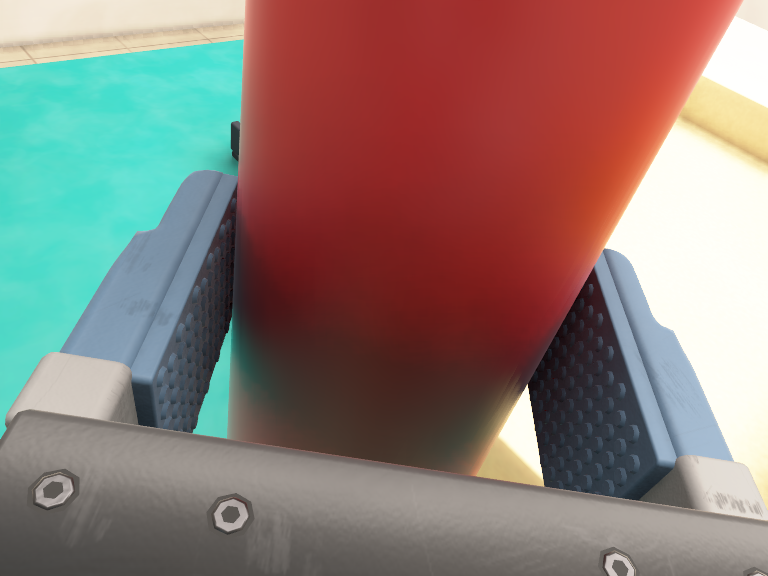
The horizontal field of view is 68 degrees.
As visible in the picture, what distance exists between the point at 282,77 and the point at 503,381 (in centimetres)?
6.7

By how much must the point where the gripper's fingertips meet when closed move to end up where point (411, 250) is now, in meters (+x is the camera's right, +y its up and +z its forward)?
(0.000, 0.003, -0.049)

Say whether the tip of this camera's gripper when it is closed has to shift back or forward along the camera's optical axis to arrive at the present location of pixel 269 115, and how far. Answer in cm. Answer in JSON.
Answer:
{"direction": "back", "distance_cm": 4.7}

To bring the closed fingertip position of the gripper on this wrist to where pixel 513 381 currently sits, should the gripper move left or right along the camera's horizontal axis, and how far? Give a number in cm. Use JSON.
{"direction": "right", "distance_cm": 2.2}

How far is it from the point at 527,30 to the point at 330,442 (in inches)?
3.30

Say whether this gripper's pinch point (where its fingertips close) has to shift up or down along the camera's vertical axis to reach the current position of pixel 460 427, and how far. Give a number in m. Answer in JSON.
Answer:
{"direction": "down", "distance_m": 0.031}

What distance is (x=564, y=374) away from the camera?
120 millimetres

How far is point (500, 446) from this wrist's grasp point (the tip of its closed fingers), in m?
0.173

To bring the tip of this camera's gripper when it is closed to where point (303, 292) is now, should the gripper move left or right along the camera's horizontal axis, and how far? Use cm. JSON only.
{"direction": "left", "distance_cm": 1.7}

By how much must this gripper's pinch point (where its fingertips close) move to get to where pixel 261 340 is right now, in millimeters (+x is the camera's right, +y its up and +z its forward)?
(-27, -13, -20)

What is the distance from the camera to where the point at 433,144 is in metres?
0.072

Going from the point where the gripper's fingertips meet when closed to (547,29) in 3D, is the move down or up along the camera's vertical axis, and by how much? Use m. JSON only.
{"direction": "up", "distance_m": 0.025}

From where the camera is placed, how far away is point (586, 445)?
10.6cm

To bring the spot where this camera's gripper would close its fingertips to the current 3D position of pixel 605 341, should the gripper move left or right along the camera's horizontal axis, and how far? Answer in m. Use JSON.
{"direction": "right", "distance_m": 0.038}

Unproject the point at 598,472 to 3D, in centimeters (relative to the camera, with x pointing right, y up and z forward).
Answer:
(3.7, -3.2, 9.9)

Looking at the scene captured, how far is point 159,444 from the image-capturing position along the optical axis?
63 millimetres

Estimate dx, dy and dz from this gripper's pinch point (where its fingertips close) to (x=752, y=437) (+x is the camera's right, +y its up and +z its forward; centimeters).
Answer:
(24.8, -10.5, 25.7)

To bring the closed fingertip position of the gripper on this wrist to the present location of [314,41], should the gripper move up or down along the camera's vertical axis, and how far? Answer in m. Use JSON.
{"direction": "up", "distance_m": 0.028}

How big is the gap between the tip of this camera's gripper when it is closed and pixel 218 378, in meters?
0.242

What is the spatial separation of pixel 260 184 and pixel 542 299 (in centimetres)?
5.0
